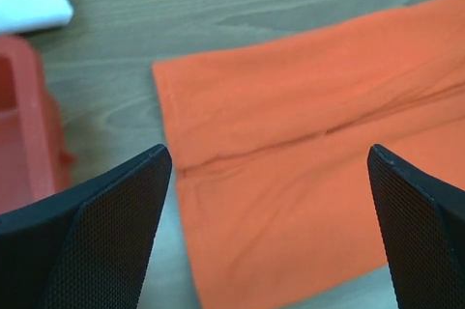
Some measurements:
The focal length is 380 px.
Would cropping away the left half of this picture keep the part of the rigid red plastic bin at pixel (0, 125) in view?

no

If you kept only the pixel columns with index above width / 2, would the part of the rigid red plastic bin at pixel (0, 125) still be visible?

no

